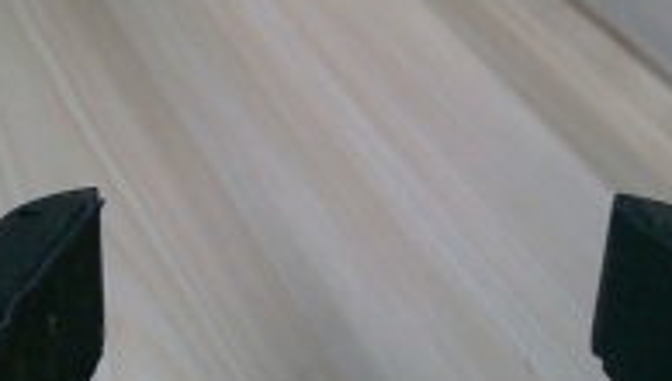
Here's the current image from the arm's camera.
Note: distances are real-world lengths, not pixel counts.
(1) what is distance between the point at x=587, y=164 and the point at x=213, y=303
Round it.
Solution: About 9 cm.
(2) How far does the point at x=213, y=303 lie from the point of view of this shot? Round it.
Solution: About 17 cm.
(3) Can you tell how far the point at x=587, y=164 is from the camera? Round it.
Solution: About 18 cm.
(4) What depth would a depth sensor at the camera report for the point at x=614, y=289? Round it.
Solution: About 10 cm.
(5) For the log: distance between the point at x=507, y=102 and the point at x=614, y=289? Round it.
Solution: About 10 cm.
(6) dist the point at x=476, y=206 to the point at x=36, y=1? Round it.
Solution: About 17 cm.
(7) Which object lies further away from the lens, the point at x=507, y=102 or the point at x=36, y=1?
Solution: The point at x=36, y=1.
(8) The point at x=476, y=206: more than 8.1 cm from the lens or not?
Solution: Yes.
